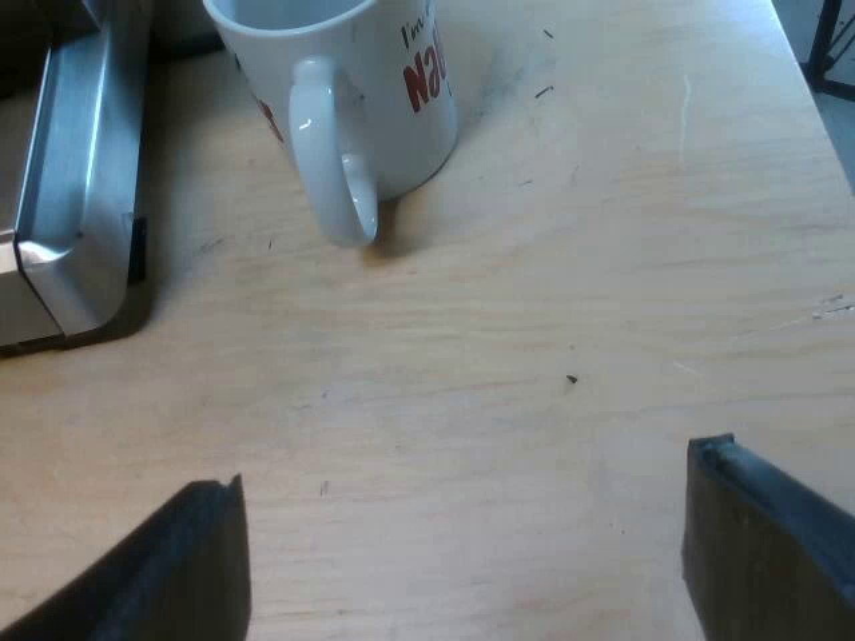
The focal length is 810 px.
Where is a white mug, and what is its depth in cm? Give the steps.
Location: (389, 92)
Opposite edges: (274, 128), (439, 40)
Size in pixels = sqrt((439 - 274)**2 + (128 - 40)**2) = 187 px
Physical size ~ 7.2 cm
Distance = focal length * physical size / size in pixels = 810 * 7.2 / 187 = 31.2 cm
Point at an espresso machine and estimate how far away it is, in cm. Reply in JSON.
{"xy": [74, 174], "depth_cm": 32.3}
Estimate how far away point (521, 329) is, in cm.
30.9
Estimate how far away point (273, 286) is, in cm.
34.2
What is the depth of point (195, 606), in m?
0.092
